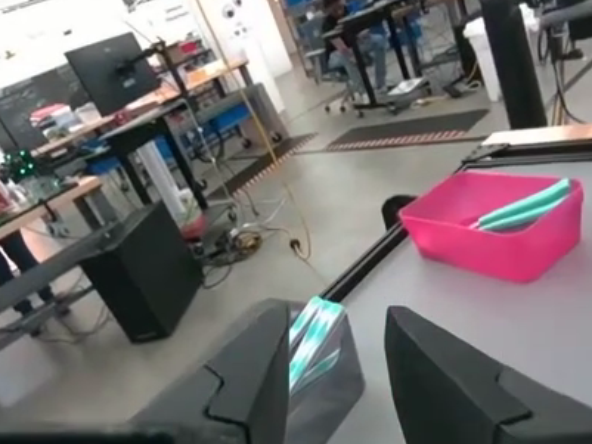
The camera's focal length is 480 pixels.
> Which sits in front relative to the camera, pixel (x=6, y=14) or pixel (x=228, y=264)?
pixel (x=228, y=264)
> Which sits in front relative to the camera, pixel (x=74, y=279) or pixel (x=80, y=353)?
pixel (x=80, y=353)
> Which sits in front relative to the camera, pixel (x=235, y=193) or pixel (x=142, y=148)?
pixel (x=142, y=148)
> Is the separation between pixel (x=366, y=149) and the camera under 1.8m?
no
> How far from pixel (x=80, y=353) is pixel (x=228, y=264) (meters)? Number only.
1.00
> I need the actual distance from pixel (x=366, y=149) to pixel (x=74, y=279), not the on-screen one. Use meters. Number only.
2.43
